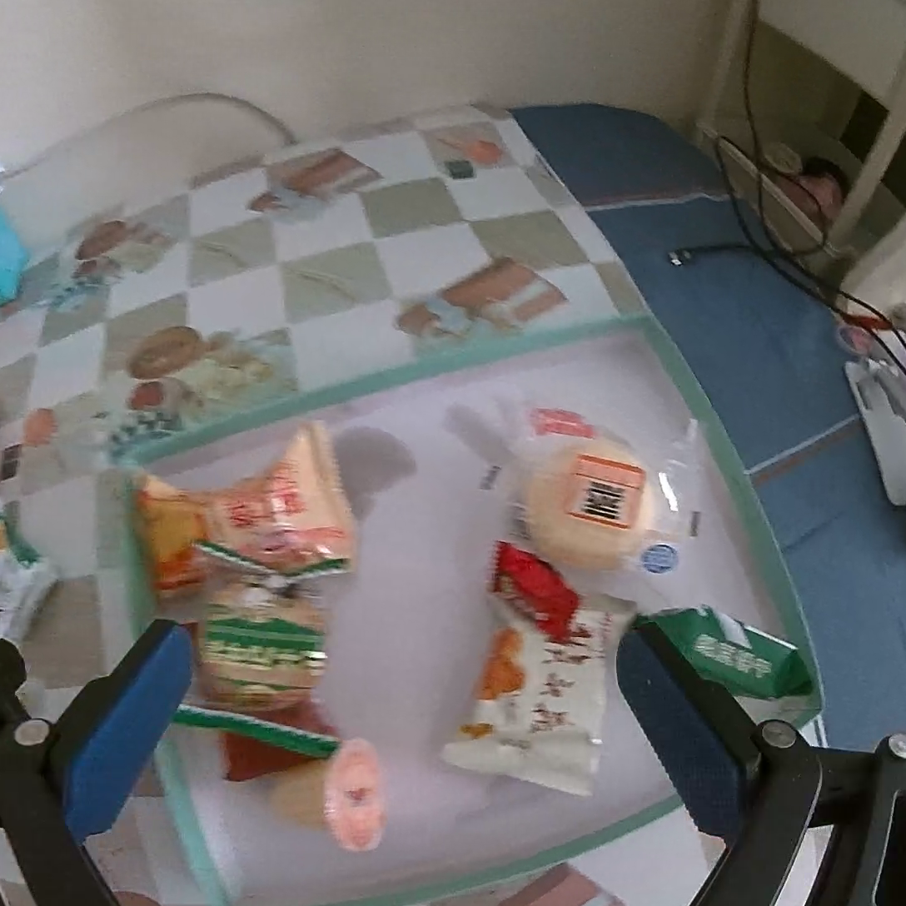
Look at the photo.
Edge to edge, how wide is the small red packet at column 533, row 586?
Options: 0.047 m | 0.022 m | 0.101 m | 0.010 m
0.022 m
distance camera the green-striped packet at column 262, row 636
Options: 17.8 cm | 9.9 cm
17.8 cm
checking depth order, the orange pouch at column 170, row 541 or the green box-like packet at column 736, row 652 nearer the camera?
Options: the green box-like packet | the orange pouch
the green box-like packet
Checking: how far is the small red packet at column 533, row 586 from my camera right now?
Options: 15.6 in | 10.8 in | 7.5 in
7.5 in
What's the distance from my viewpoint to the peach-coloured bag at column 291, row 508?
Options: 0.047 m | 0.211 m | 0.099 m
0.211 m
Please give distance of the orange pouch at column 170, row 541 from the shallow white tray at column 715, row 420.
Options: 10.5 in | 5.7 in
10.5 in
